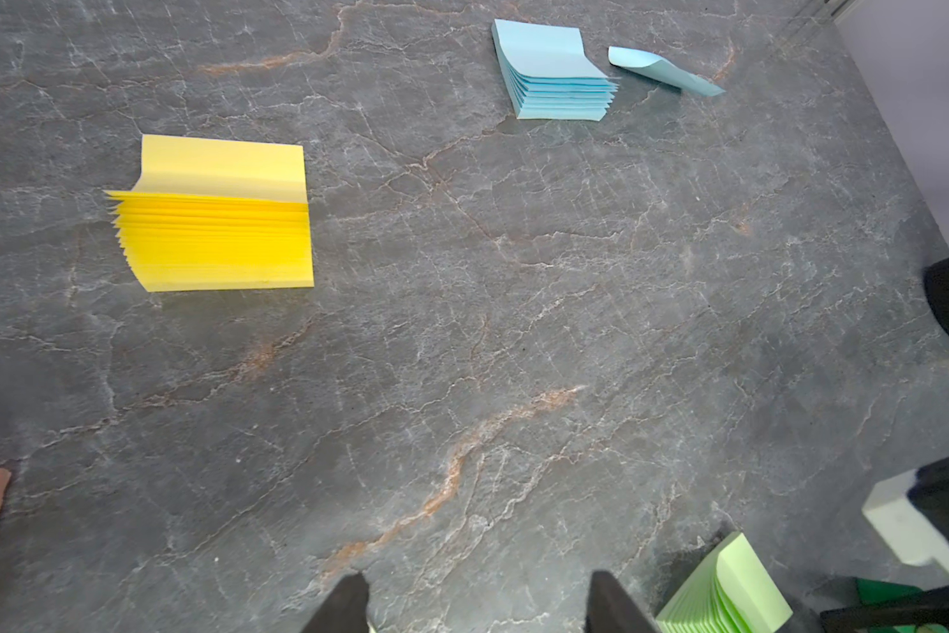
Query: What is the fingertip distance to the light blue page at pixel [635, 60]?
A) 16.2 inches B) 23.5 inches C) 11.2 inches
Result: A) 16.2 inches
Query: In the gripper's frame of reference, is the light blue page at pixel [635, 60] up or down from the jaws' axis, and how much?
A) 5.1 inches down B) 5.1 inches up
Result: B) 5.1 inches up
